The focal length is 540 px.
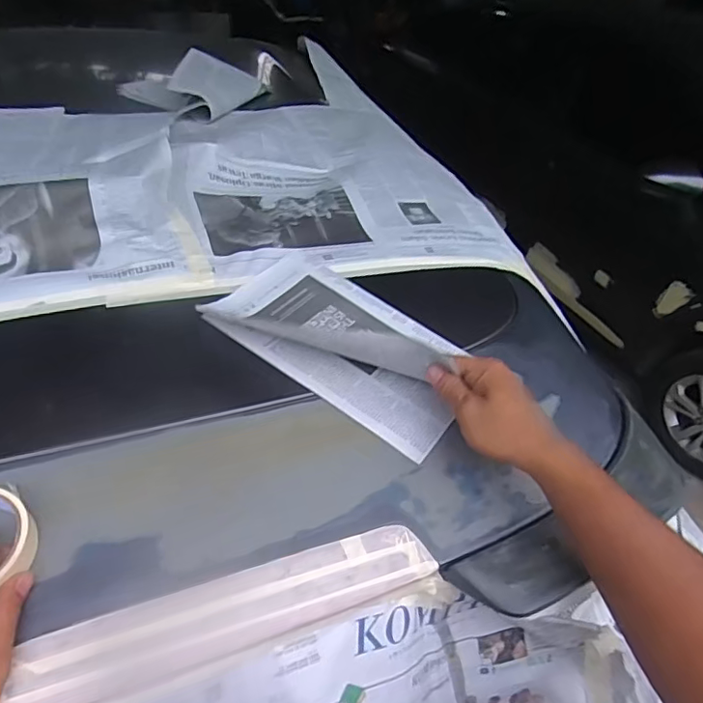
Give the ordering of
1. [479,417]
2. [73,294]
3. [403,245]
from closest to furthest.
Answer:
[479,417] < [73,294] < [403,245]

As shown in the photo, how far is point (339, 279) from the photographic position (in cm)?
66.3

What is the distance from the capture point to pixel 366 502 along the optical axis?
0.48 m

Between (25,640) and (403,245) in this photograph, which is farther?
(403,245)

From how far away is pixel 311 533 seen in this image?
453mm

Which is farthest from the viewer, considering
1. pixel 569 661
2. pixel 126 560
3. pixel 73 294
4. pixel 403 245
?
pixel 403 245

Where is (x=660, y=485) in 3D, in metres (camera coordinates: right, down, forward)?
(0.326, 0.141, 0.566)

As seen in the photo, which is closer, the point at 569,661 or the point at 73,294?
the point at 569,661

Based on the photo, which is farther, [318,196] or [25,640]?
[318,196]

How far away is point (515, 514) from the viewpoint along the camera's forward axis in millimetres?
501

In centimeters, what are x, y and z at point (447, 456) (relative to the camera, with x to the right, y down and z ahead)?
(9.3, 10.2, 52.2)

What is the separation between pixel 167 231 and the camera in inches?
26.74

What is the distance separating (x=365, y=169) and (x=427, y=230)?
0.18m

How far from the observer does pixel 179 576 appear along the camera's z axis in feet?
1.35

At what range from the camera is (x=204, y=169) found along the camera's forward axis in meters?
0.78

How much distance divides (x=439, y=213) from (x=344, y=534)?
1.877ft

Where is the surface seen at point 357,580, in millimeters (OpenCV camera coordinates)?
(5, 186, 436)

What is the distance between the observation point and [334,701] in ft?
1.41

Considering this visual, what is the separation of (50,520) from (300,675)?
0.23 meters

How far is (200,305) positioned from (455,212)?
481 mm

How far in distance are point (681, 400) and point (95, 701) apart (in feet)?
8.55

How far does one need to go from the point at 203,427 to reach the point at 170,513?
8.2cm

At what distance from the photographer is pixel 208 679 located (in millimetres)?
397
